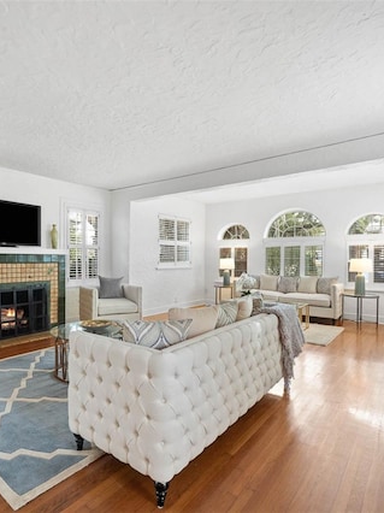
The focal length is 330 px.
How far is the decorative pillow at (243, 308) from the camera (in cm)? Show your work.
Endpoints: (244, 296), (244, 319)
Real span ≈ 18.2 cm
Span in pixels = 319 − 296 = 23 px
Depth = focal length × real span ÷ span in pixels = 330 × 18.2 ÷ 23 = 261.1 cm
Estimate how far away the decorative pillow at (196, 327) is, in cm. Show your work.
Endpoints: (167, 319), (217, 317)
Real span ≈ 33.3 cm
Span in pixels = √((217 − 167)² + (319 − 317)²) = 50 px
Depth = focal length × real span ÷ span in pixels = 330 × 33.3 ÷ 50 = 219.8 cm
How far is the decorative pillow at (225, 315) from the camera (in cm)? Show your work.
Endpoints: (226, 302), (226, 325)
Real span ≈ 17.4 cm
Span in pixels = 325 − 302 = 23 px
Depth = focal length × real span ÷ span in pixels = 330 × 17.4 ÷ 23 = 249.7 cm
